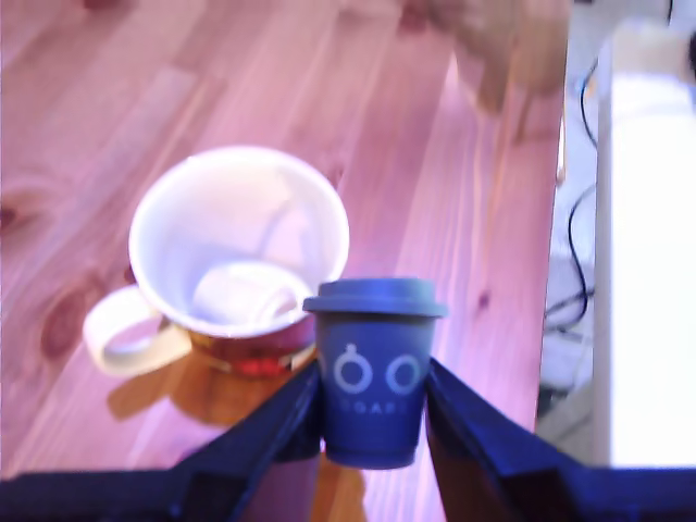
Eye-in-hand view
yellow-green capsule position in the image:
not in frame
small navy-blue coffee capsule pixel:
[375, 371]
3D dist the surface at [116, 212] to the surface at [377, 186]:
15 cm
